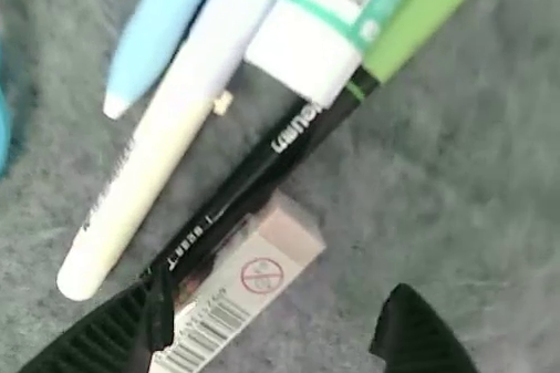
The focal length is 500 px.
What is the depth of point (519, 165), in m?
0.119
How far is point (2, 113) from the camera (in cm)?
11.2
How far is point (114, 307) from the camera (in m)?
0.110
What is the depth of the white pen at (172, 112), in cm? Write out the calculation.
True size ≈ 1.2 cm
Opposite edges: (150, 100), (199, 128)
Size in the image = √((199 - 150)² + (128 - 100)²) = 56 px
Distance = focal length · true size / size in the image = 500 · 1.2 / 56 = 10.7 cm
